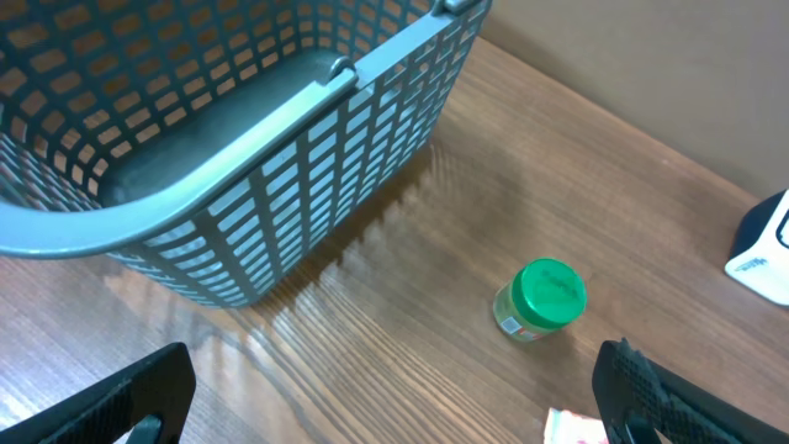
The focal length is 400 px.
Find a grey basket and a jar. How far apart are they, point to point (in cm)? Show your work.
Grey basket: pixel (212, 119), depth ≈ 50.6 cm
Jar: pixel (540, 301), depth ≈ 37.4 cm
Difference across the image ≈ 42.2 cm
Depth difference = 50.6 - 37.4 = 13.2 cm
Total distance = sqrt(difference across the image^2 + depth difference^2) = sqrt(42.2^2 + 13.2^2) = 44.2 cm
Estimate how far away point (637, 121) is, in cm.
62.9
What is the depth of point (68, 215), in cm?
15.6
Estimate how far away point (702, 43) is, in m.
0.512
